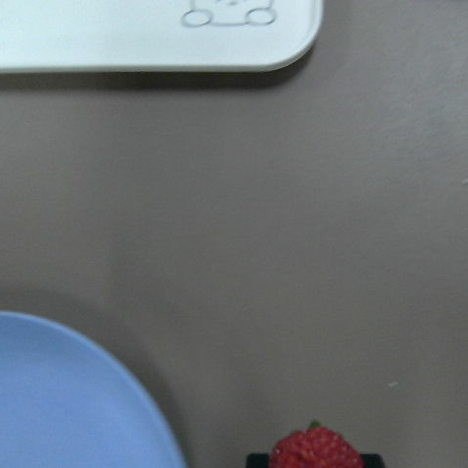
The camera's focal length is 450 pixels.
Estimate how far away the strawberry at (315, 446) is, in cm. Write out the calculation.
Physical size ≈ 2.5 cm
Opposite edges: (274, 446), (352, 446)
Apparent size = 352 - 274 = 78 px
Distance = focal length · physical size / apparent size = 450 · 2.5 / 78 = 14.4 cm
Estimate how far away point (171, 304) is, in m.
0.25
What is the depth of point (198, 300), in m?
0.25
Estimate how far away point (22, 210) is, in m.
0.27
